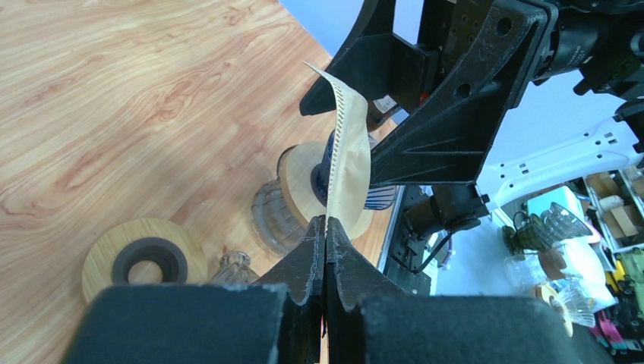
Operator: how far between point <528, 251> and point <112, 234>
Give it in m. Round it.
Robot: 0.86 metres
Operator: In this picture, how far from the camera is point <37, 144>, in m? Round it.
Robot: 0.30 metres
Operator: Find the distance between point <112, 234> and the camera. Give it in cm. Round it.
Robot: 28 centimetres
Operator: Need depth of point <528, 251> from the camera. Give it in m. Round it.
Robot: 0.80 metres
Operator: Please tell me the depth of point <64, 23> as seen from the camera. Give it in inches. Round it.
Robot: 14 inches
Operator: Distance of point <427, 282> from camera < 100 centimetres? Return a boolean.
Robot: True
